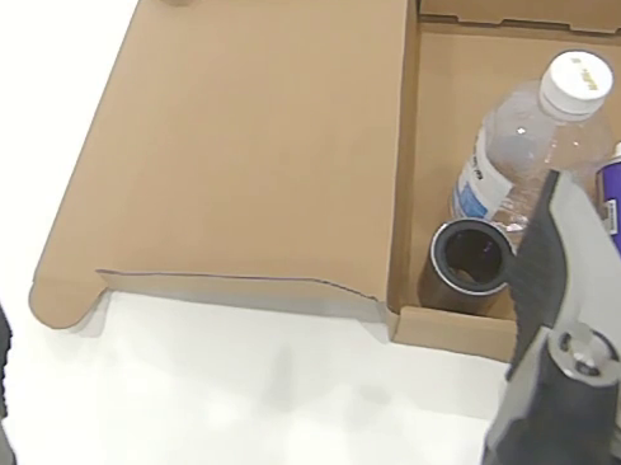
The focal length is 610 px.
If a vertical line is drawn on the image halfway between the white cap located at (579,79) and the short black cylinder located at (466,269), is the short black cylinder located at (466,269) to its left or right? left
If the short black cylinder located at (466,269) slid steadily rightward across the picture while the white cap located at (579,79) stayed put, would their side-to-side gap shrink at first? yes
